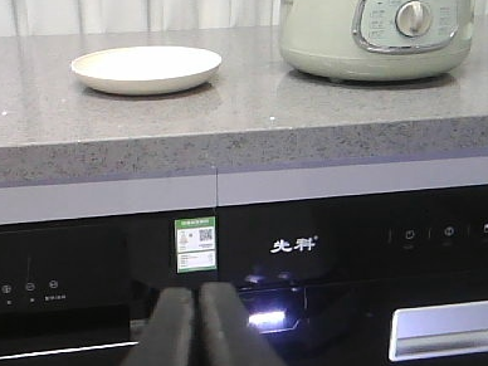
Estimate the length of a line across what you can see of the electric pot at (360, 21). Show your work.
Physical span ~ 22.9 cm
Endpoints: (281, 24), (472, 17)
Span in pixels = sqrt((472 - 281)**2 + (24 - 17)**2) = 191 px
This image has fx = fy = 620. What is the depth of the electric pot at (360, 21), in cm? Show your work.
Depth = focal length * physical span / span in pixels = 620 * 22.9 / 191 = 74.3 cm
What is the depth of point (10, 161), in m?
0.62
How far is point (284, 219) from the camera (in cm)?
69.1
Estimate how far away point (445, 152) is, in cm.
67.9
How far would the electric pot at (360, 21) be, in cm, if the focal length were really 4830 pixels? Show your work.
Depth = focal length * physical span / span in pixels = 4830 * 22.9 / 191 = 579.1 cm
